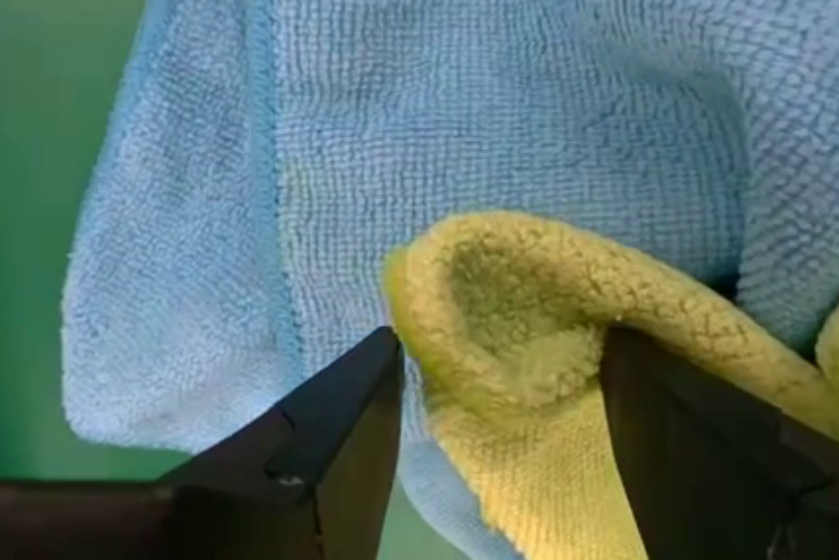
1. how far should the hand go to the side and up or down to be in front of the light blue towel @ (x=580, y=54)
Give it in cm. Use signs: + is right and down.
[2, -5]
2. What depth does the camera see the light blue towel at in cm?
11
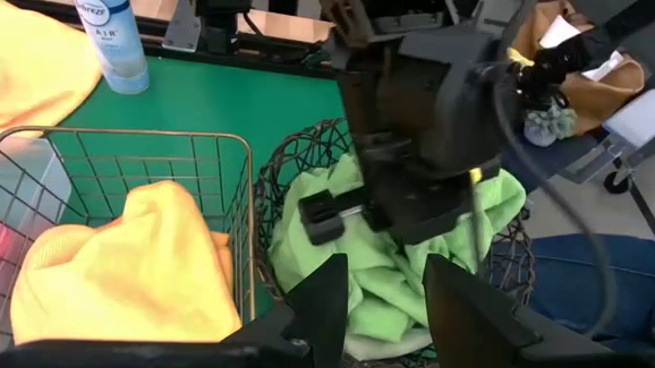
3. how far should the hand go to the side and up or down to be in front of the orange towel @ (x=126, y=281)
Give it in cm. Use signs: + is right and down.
[-19, 11]
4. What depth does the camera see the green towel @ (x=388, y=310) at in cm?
32
